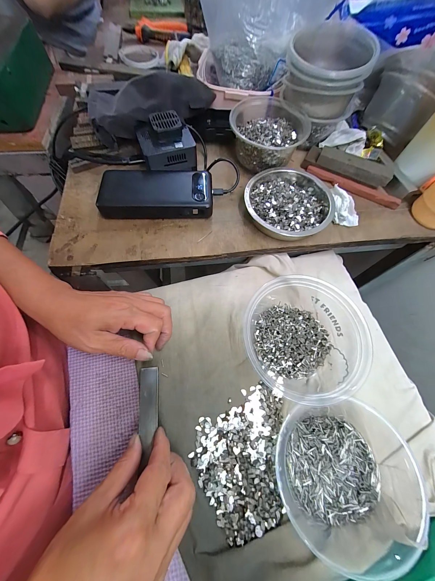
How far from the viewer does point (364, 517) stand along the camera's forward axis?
0.199 m

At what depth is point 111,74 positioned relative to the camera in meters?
0.421

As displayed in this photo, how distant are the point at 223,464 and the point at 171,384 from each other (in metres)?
0.094

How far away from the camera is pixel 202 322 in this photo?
0.924ft

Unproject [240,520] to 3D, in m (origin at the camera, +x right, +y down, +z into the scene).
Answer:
(0.021, 0.211, 0.200)

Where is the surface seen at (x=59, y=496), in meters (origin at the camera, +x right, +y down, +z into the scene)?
(-0.163, 0.212, 0.224)

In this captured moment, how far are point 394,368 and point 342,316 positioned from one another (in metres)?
0.084

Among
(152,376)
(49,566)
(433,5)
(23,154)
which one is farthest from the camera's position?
(23,154)

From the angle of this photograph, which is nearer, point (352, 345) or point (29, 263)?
point (29, 263)

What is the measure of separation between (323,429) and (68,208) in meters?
0.432

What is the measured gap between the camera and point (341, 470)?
215mm

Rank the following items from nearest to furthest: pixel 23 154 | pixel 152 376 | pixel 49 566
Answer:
pixel 49 566 → pixel 152 376 → pixel 23 154

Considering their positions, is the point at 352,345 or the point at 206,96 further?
the point at 206,96

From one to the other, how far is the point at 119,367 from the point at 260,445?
17.7 centimetres

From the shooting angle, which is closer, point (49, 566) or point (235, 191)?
point (49, 566)

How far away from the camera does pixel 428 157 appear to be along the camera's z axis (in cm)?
31.0

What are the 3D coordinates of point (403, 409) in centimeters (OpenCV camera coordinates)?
(22.2, 14.2, 26.0)

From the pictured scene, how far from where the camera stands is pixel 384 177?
1.068ft

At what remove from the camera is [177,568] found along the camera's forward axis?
19.2cm

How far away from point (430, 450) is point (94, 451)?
36.4 cm

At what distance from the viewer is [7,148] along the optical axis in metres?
0.423

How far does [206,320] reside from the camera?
28.2 centimetres

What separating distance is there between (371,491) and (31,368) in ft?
1.069
